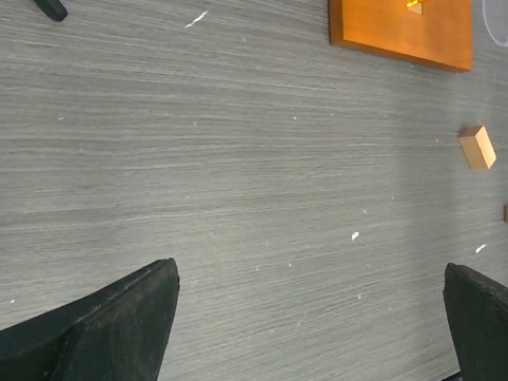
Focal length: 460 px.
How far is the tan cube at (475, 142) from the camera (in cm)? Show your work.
Physical span ≈ 5.5 cm
Edge pixels: (470, 128), (485, 169)
Span in pixels = sqrt((485 - 470)^2 + (169 - 128)^2) = 44 px
Distance = focal length * physical span / span in pixels = 460 * 5.5 / 44 = 57.5 cm
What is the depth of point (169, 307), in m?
0.139
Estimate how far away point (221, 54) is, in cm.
36.1
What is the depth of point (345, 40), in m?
0.424
